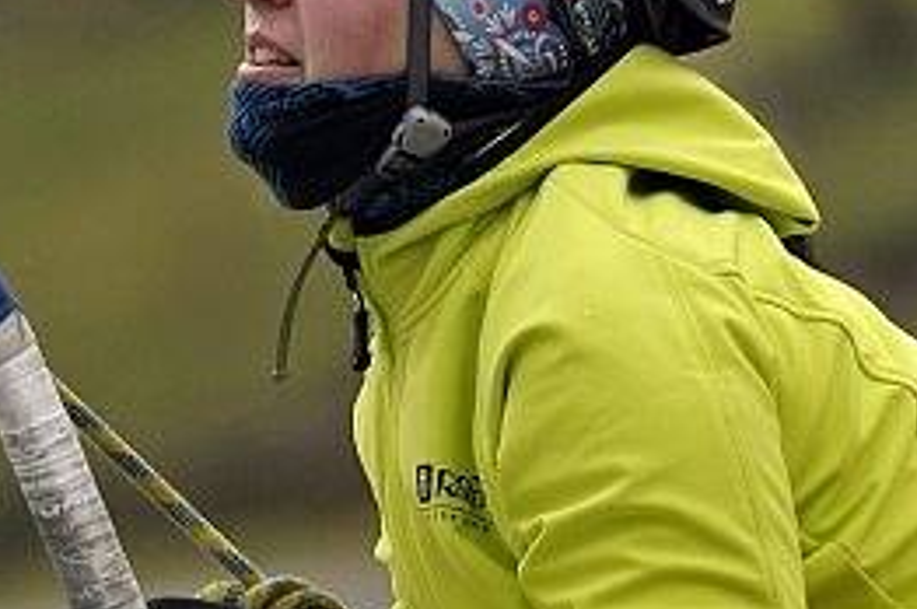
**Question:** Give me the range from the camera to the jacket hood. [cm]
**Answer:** 339

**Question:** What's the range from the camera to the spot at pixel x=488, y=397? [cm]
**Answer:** 333

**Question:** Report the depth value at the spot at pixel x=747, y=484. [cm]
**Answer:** 327

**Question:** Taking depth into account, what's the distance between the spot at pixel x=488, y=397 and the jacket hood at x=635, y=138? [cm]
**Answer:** 19

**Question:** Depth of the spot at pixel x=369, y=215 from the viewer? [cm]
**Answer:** 346

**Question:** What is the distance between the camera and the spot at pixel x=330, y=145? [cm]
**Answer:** 346

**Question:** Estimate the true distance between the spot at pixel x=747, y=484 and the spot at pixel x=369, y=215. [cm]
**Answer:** 32

